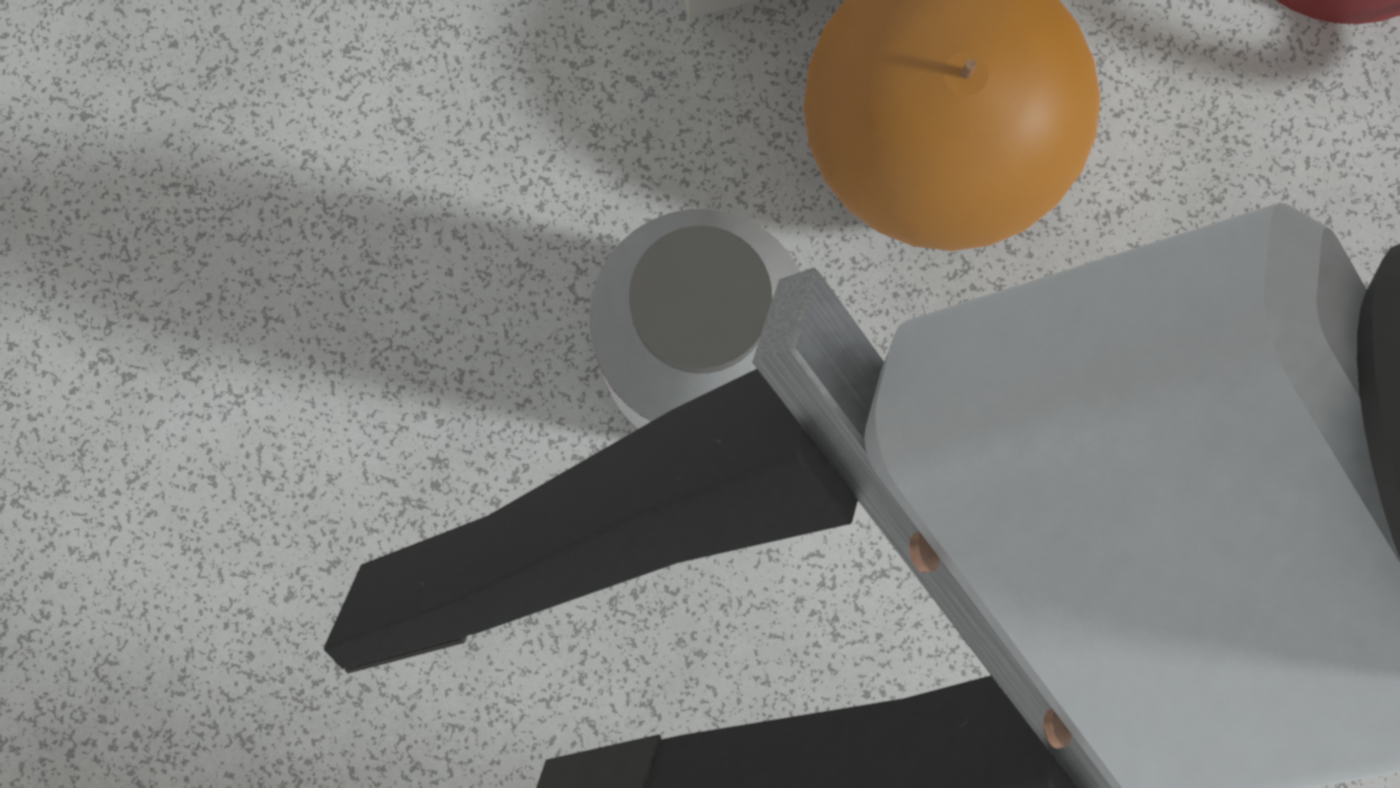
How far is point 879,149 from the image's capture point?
0.578 metres

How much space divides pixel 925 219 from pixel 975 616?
0.981ft

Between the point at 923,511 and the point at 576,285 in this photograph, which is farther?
the point at 576,285

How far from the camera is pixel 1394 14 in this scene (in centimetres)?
63.6

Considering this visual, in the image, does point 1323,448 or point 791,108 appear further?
point 791,108

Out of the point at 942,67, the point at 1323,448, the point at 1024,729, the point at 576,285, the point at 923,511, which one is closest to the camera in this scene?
the point at 1323,448

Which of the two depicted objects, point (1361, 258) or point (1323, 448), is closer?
point (1323, 448)

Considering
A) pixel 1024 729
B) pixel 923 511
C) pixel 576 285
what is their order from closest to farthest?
pixel 923 511, pixel 1024 729, pixel 576 285

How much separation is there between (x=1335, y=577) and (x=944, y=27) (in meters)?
0.324

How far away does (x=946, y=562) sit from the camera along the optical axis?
0.937ft

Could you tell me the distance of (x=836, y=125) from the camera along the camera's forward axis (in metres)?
0.585

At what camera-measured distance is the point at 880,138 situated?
57.7 cm

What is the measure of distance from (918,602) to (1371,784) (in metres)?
0.126

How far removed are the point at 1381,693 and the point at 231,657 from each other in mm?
402

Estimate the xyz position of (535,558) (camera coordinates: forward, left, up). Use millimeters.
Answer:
(306, 21, -21)

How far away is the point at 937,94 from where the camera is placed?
571mm

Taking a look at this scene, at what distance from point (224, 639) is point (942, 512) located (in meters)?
0.385

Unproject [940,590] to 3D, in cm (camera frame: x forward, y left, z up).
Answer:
(29.4, -2.9, -2.4)

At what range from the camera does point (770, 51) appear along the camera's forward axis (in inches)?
25.19

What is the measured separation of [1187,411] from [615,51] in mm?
402

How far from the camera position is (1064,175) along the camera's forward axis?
58.8 centimetres

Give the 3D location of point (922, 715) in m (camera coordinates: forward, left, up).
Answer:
(0.331, -0.031, -0.044)

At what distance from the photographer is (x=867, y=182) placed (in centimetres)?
58.5
